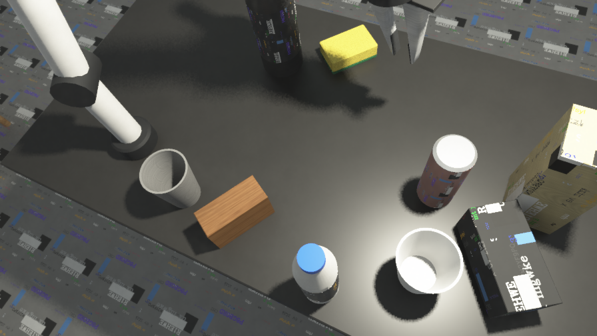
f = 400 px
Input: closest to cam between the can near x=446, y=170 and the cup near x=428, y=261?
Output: the can
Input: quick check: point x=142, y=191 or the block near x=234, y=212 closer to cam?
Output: the block near x=234, y=212
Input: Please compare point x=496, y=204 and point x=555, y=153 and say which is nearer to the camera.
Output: point x=555, y=153
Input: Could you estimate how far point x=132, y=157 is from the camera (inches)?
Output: 26.7 inches
